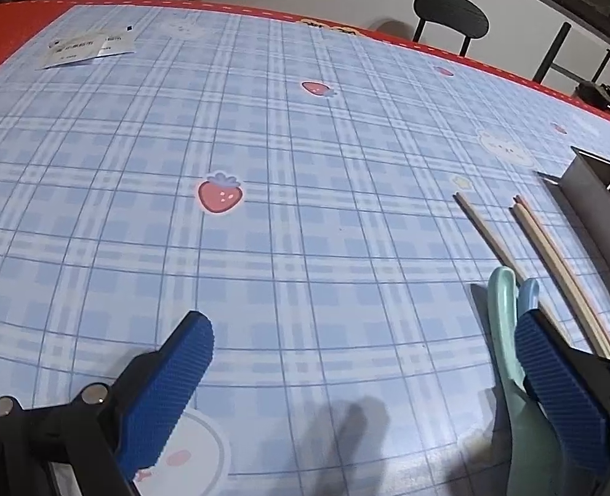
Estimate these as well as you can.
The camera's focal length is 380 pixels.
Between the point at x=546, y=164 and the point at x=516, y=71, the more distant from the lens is the point at x=516, y=71.
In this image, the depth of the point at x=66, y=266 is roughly 15.2 cm.
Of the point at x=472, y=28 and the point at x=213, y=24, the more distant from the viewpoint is the point at x=472, y=28.
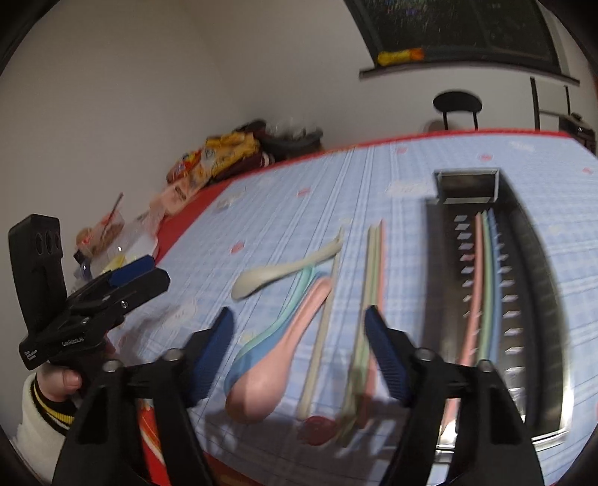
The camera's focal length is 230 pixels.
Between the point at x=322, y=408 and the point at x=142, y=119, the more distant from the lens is the point at x=142, y=119.
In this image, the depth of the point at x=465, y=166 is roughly 29.7 cm.
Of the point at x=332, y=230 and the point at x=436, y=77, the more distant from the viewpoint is the point at x=436, y=77.
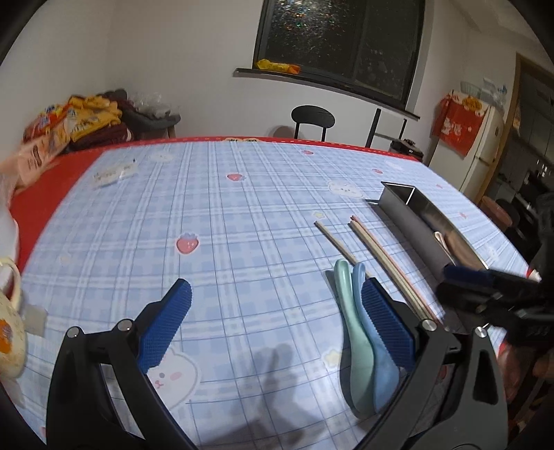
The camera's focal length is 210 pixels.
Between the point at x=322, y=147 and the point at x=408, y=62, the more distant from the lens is the point at x=408, y=62.
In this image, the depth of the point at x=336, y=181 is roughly 38.8 cm.
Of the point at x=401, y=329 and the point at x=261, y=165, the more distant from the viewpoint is the point at x=261, y=165.
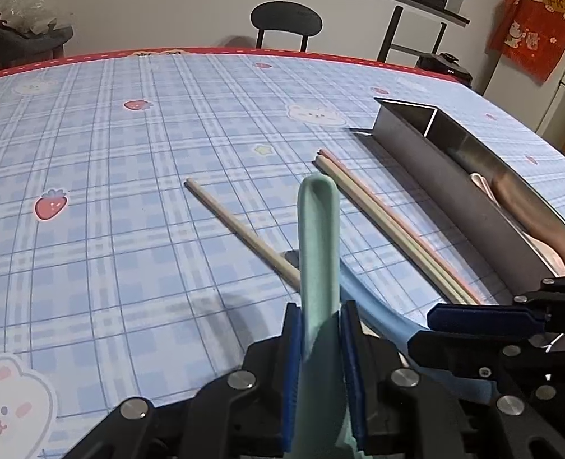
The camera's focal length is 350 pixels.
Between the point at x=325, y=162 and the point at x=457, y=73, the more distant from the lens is the point at x=457, y=73.
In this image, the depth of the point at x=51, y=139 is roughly 24.6 cm.
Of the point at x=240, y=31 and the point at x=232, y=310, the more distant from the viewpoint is the point at x=240, y=31.
